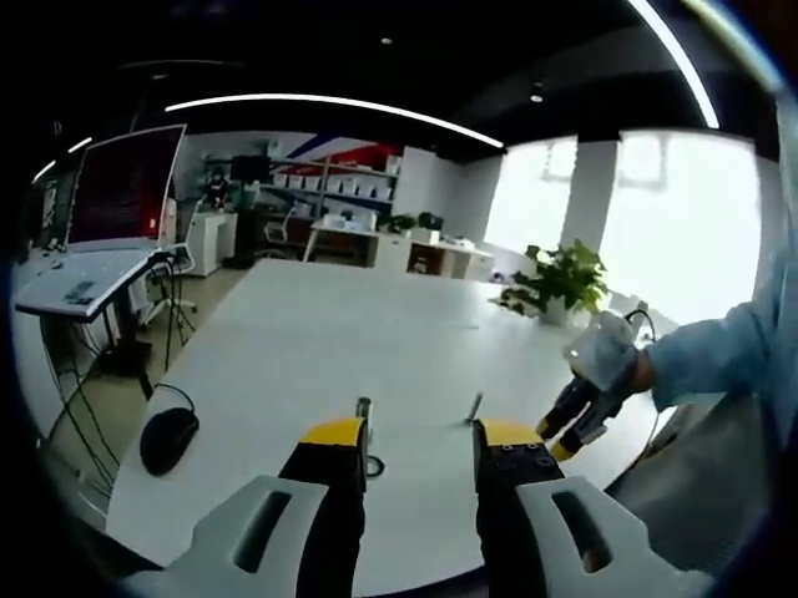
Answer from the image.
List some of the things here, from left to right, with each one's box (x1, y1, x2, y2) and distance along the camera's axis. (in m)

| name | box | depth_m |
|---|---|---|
| white cabinet | [187, 212, 237, 277] | 2.536 |
| large black monitor | [231, 156, 271, 183] | 2.850 |
| office chair | [261, 203, 297, 259] | 3.980 |
| small metal cylinder | [355, 397, 373, 445] | 0.285 |
| white cabinet | [373, 235, 411, 274] | 3.088 |
| green potted plant | [385, 214, 416, 235] | 3.552 |
| green potted plant | [410, 212, 444, 244] | 3.325 |
| white cabinet | [464, 254, 495, 282] | 3.655 |
| green potted plant | [499, 239, 608, 326] | 0.895 |

